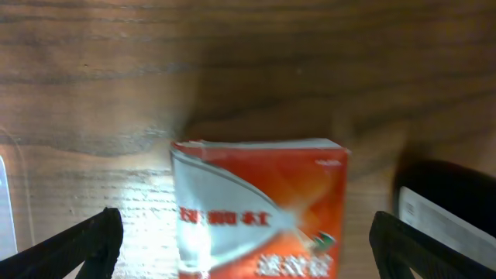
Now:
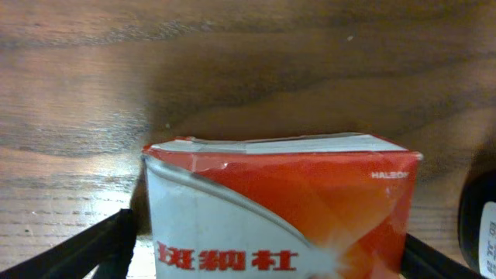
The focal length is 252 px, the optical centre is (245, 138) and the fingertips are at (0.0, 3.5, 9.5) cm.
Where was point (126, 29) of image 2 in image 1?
[145, 66]
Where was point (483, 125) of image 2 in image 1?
[402, 133]
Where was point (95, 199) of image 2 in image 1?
[121, 187]
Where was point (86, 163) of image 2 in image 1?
[115, 161]
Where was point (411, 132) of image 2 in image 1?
[355, 136]
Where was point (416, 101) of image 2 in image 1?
[355, 115]
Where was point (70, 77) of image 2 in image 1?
[106, 100]
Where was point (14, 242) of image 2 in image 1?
[60, 219]
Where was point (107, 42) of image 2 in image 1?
[132, 76]
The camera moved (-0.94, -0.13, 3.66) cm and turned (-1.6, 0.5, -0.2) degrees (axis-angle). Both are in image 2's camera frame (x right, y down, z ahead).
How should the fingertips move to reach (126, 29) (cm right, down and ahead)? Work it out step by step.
Match in image 1: (145, 66)
Lens distortion: small
Without the rotation = (145, 66) rotated by (1.6, -0.5, 0.2) degrees = (142, 58)
Disparity in y = 58 - 29 = 29 px
Pixels from centre = 58 - 138 = -80 px
Depth = (focal length * move down - pixels from centre * move ahead) / disparity = (252 * (-0.13) - (-80) * 3.66) / 29 = (-32.76 - (-292.8)) / 29 = 260.04 / 29 = 9.0 cm
Right of the camera = (x - centre x) * depth / focal length = (126 - 245) * 9.0 / 252 = -4.2 cm
Down from the camera = (y - centre y) * depth / focal length = (29 - 138) * 9.0 / 252 = -3.9 cm
Offset = (right, down, depth) - fingertips = (-4.2, -3.9, 9.0) - (0.0, 3.5, 9.5) = (-4.2, -7.4, -0.5) cm
Would closing now pinch that exact spot? no
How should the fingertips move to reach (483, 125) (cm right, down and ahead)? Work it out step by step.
Match in image 1: (402, 133)
Lens distortion: small
Without the rotation = (402, 133) rotated by (1.6, -0.5, 0.2) degrees = (399, 127)
Disparity in x = 399 - 483 = -84 px
Pixels from centre = 399 - 245 = 154 px
Depth = (focal length * move right - pixels from centre * move ahead) / disparity = (252 * (-0.94) - 154 * 3.66) / (-84) = (-236.88 - 563.64) / (-84) = -800.52 / (-84) = 9.5 cm
Right of the camera = (x - centre x) * depth / focal length = (483 - 245) * 9.5 / 252 = 9.0 cm
Down from the camera = (y - centre y) * depth / focal length = (125 - 138) * 9.5 / 252 = -0.5 cm
Offset = (right, down, depth) - fingertips = (9.0, -0.5, 9.5) - (0.0, 3.5, 9.5) = (9.0, -4.0, 0.0) cm
Would closing now pinch that exact spot? no
